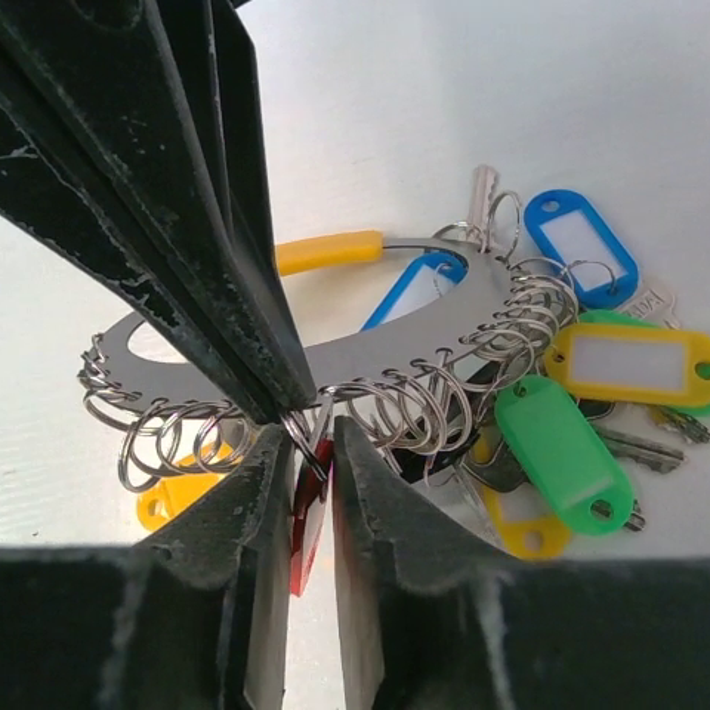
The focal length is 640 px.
Prompt: Suppose you list the objects from nearest to farthest relative to the camera. Is the blue tag at (570,232) listed later than the red tag at (308,484)?
A: no
B: yes
Response: B

Prompt: Shifting the blue tag at (570,232) which way, right or left in the camera view, would widen the horizontal gap between it and the red tag at (308,484)?
A: left
B: right
Response: B

Prompt: If you cut out the yellow-tagged key at (621,363) and the red tag at (308,484) and pasted them in a row keeping their left-to-right order, which would be leftmost, the yellow-tagged key at (621,363) or the red tag at (308,484)?
A: the red tag
B: the yellow-tagged key
Response: A

Prompt: Would cropping away the right half of this picture keep the yellow-tagged key at (621,363) in view?
A: no
B: yes
Response: A

Prompt: Making a collage where they overlap and the real depth order is kept, which of the red tag at (308,484) or the blue tag at (570,232) goes behind?
A: the blue tag
B: the red tag
Response: A

